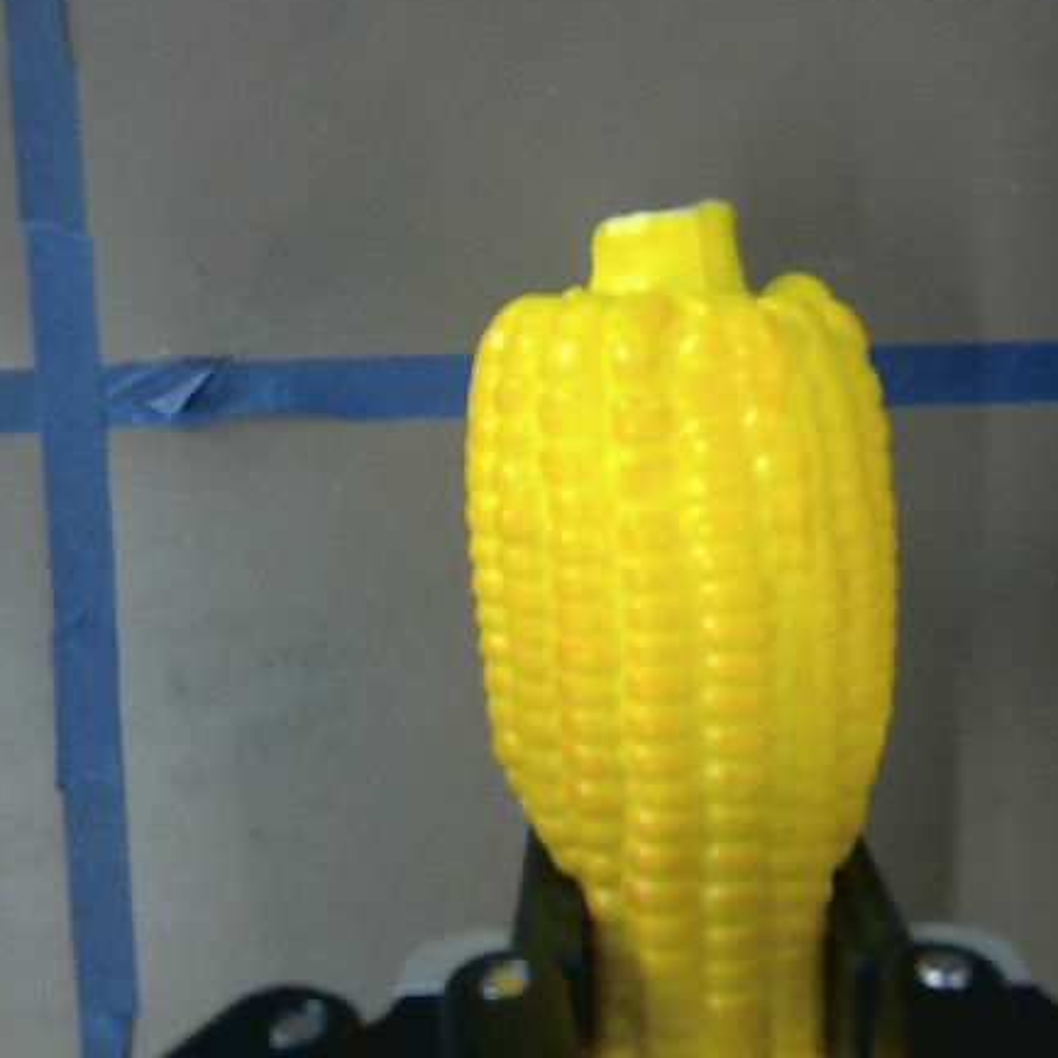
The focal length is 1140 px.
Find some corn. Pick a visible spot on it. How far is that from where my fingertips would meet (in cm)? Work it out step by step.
Where the fingertips would meet: pixel (690, 884), depth ≈ 16.0 cm
Corn: pixel (680, 497), depth ≈ 12.7 cm
Forward = object depth - fingertip depth = 12.7 - 16.0 = -3.3 cm
Right of the fingertips ≈ -0.4 cm
Down from the fingertips ≈ -5.5 cm
Total distance = √(forward² + right² + down²) = √((-3.3)² + (-0.4)² + (-5.5)²) = 6.4 cm
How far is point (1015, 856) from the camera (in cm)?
19.4
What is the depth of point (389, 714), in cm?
18.6
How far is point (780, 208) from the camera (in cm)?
18.1
